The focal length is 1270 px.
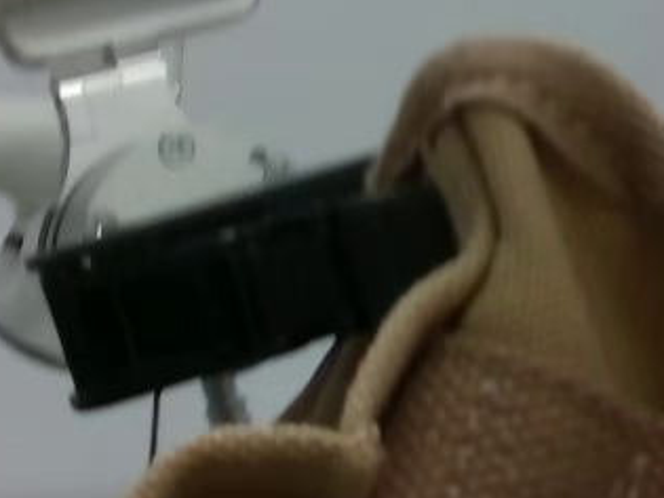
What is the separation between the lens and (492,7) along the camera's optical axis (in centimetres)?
76.5

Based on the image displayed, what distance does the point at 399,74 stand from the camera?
76.9 centimetres

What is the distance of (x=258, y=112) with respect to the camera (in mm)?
767

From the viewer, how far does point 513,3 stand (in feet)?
2.513

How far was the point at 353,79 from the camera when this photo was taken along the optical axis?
0.767 metres

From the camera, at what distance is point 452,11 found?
76.3 centimetres

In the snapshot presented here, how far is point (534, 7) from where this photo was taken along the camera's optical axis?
76.8cm

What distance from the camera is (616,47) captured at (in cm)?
78.0

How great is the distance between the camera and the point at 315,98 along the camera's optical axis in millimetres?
767

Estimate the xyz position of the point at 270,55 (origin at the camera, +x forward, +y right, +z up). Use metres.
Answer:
(0.759, -0.036, 0.114)

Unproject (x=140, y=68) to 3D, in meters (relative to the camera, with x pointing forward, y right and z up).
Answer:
(0.333, -0.049, 0.046)

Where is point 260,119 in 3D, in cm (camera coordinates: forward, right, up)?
(76.8, -4.2, 7.7)
